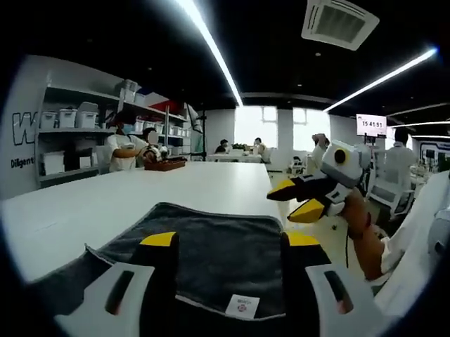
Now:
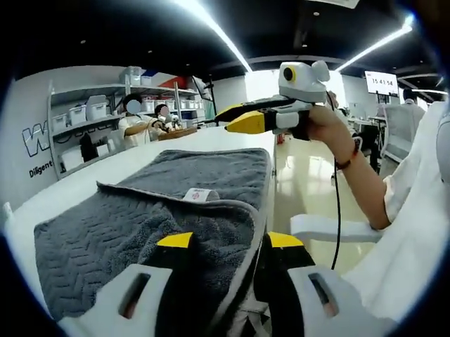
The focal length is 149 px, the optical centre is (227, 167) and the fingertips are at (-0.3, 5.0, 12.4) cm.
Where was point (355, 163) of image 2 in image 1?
[366, 233]
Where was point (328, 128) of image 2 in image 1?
[352, 206]
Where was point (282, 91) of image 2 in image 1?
[324, 168]
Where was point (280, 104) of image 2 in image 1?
[326, 187]
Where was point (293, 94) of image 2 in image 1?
[337, 176]
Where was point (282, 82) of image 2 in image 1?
[329, 160]
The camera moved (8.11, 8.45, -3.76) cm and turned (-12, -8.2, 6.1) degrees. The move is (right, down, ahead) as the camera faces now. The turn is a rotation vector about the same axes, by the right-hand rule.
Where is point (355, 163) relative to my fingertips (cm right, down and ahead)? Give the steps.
In image 1: (366, 233)
Lens distortion: too large to triangulate
Depth by eye ≈ 20.2 cm
Right of the camera ≈ 24.0 cm
Down from the camera ≈ -0.7 cm
From the fingertips = (right, down, depth) - fingertips = (24.0, -0.7, 20.2) - (-0.3, 5.0, 12.4) = (24.3, -5.7, 7.8) cm
Between the fingers? no
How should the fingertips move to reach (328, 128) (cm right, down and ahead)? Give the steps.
In image 1: (352, 206)
Lens distortion: too large to triangulate
Depth by eye ≈ 21.1 cm
Right of the camera ≈ 17.6 cm
Down from the camera ≈ -6.9 cm
From the fingertips = (right, down, depth) - fingertips = (17.6, -6.9, 21.1) - (-0.3, 5.0, 12.4) = (17.9, -11.9, 8.7) cm
Between the fingers? no
